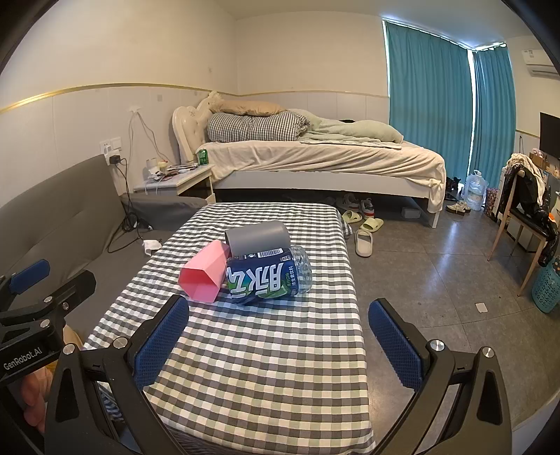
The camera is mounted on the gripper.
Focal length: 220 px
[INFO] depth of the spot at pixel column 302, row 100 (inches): 96
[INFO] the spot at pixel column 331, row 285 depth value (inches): 13
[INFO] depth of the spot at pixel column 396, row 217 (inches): 65
